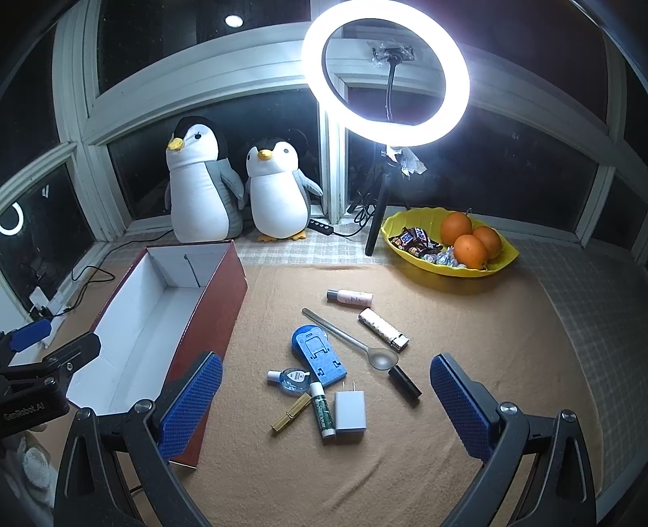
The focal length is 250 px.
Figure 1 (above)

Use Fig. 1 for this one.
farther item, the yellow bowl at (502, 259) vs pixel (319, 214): pixel (319, 214)
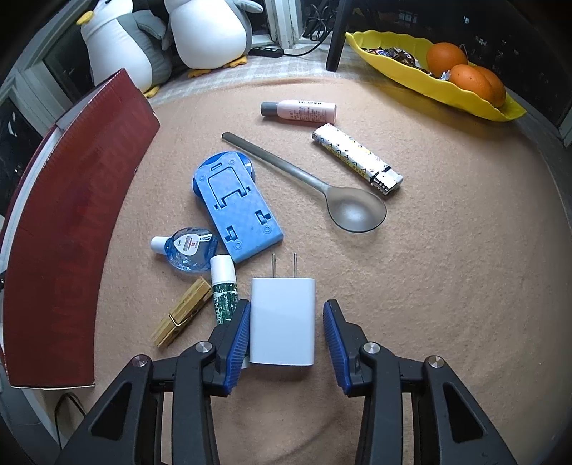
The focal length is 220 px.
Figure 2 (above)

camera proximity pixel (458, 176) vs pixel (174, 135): pixel (458, 176)
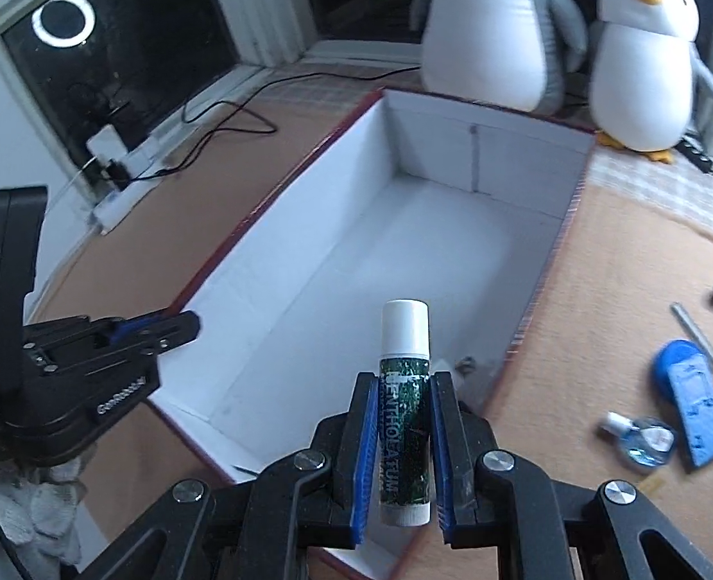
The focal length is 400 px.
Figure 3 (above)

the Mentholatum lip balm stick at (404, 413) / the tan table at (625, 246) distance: 29.3 cm
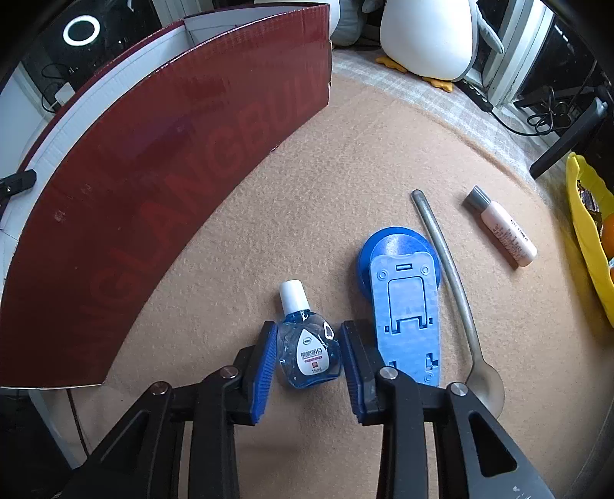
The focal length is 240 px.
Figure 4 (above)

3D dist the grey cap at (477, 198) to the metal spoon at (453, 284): 6.9 cm
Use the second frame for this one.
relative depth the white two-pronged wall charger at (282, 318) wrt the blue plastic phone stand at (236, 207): -3.4 cm
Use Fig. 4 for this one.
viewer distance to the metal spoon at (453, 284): 12.7 cm
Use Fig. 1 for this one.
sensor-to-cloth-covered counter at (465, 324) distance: 35.4 cm
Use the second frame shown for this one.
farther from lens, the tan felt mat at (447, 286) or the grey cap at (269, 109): the grey cap
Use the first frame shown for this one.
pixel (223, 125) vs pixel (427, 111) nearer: pixel (427, 111)
